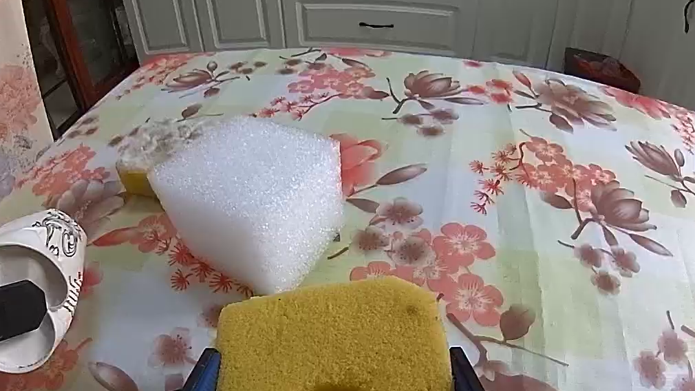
Query: With x counting up from the image's left edge, would assigning the white foam block at (252, 194)'s x to the yellow sponge by mistake give an x that is too small or too large?
Result: too small
Query: Picture this frame reflected across its vertical center line. On which side of the white foam block at (252, 194), left or right, does the yellow sponge land?
Result: left
Query: Suppose you tipped the photo onto its side so its top edge faced right. Which of the yellow sponge or the white foam block at (252, 194) would sit nearer the right edge?
Result: the white foam block
